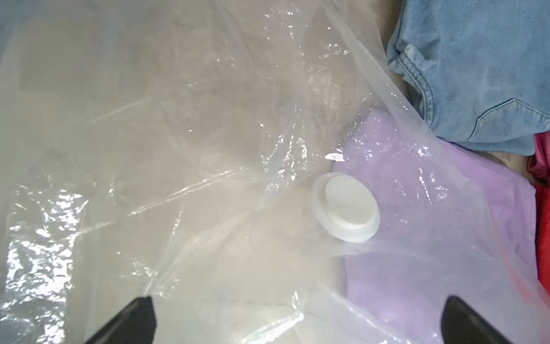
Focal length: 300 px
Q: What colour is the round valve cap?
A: The round valve cap is white.
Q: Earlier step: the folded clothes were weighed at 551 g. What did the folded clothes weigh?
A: 551 g
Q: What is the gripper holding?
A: Nothing visible between its fingers.
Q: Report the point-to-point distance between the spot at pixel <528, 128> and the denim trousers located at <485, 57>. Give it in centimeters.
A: approximately 10.3 centimeters
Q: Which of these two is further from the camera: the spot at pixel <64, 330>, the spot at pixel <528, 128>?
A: the spot at pixel <528, 128>
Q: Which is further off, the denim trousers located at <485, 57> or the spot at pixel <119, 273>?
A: the denim trousers located at <485, 57>
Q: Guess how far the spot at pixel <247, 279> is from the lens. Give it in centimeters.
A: approximately 29.9 centimeters
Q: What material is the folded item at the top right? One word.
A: Denim
